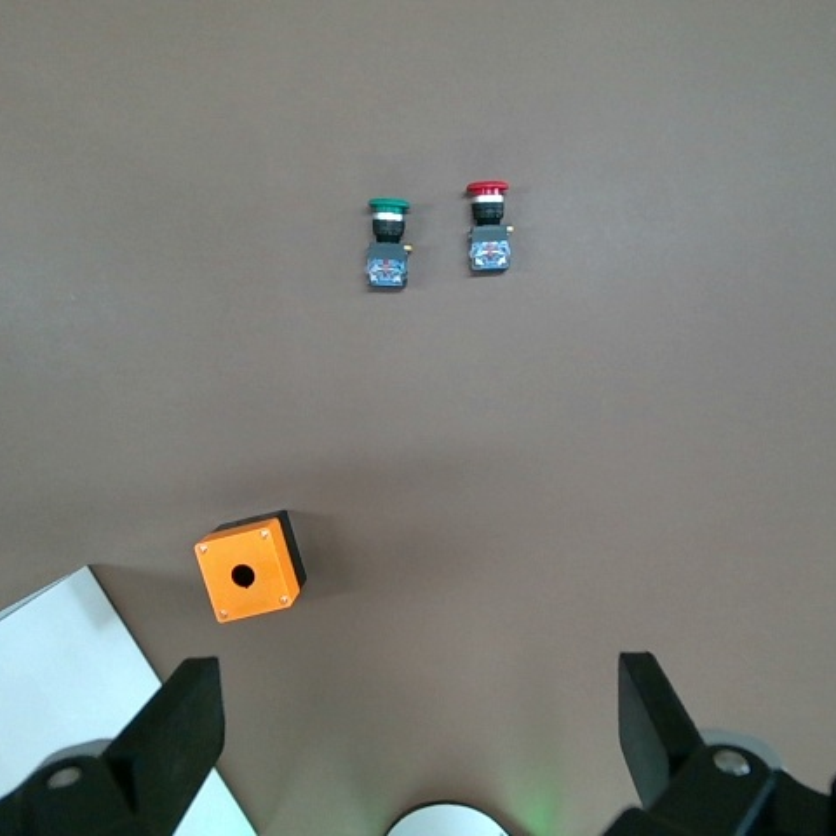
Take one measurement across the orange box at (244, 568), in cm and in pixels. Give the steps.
Physical span ≈ 8.7 cm
Edge pixels: (203, 579), (298, 555)
Apparent span = sqrt((298 - 203)^2 + (579 - 555)^2) = 98 px
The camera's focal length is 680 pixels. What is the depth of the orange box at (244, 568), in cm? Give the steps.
Distance = focal length * physical span / apparent span = 680 * 8.7 / 98 = 60.4 cm
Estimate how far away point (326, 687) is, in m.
0.70
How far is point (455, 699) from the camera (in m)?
0.70
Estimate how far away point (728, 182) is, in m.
0.62
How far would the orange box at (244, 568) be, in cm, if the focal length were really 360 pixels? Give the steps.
Distance = focal length * physical span / apparent span = 360 * 8.7 / 98 = 32.0 cm
